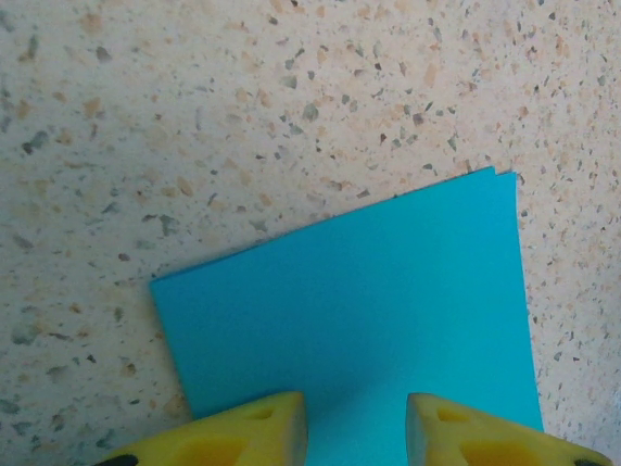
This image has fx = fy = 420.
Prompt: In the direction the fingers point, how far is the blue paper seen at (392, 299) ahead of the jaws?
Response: 0.022 m

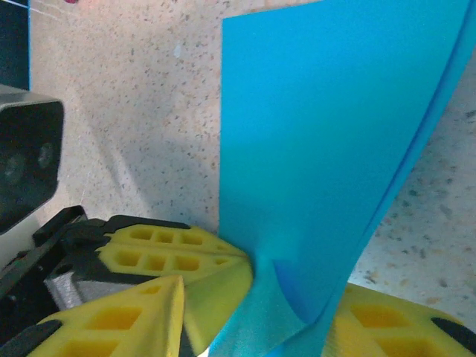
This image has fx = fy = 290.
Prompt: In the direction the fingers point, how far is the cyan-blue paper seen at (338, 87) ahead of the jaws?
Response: 0.038 m

